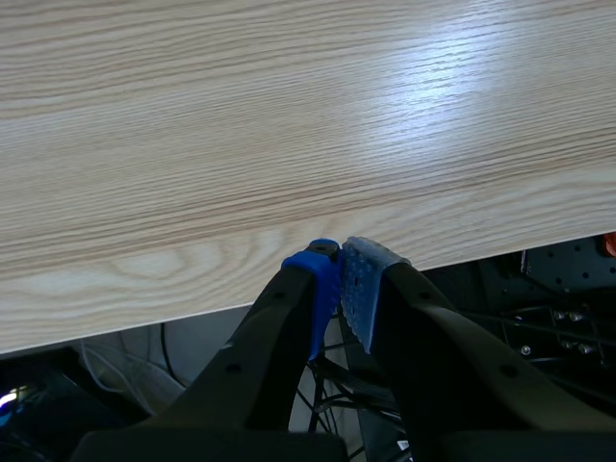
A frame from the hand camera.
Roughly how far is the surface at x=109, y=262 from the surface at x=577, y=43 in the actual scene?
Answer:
roughly 27.5 centimeters
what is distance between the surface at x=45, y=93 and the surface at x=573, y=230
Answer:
roughly 28.7 centimeters
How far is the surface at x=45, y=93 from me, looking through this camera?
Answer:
roughly 20.3 centimeters
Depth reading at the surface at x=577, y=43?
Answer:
roughly 20.6 centimeters
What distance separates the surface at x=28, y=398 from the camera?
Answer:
roughly 77.1 centimeters
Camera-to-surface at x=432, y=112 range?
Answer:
roughly 20.0 centimeters
